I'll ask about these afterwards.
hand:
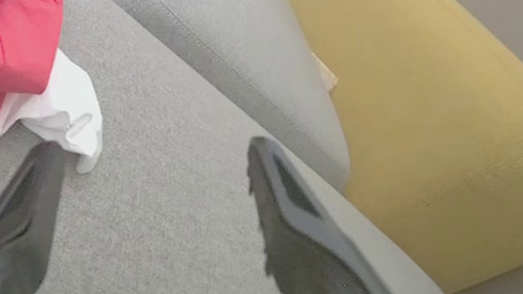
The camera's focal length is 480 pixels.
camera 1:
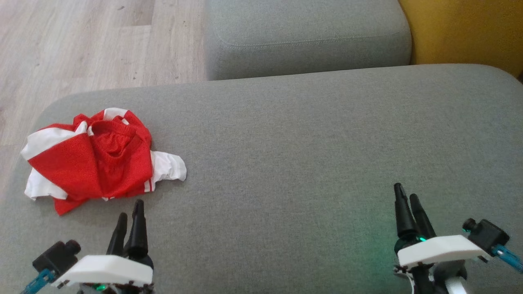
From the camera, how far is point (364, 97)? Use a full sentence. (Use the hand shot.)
Relative to the camera, point (364, 97) sits at a depth of 44.2 inches.

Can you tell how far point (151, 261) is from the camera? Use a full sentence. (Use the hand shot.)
The depth of point (151, 261) is 10.3 inches.

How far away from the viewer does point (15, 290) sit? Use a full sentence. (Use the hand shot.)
The z-distance from the camera to point (15, 290) is 2.8 inches.

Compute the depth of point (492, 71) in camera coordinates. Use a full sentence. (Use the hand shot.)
The estimated depth of point (492, 71) from the camera is 38.9 inches.

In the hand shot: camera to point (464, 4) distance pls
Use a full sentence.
Looking through the camera, point (464, 4) is about 62.7 inches away.

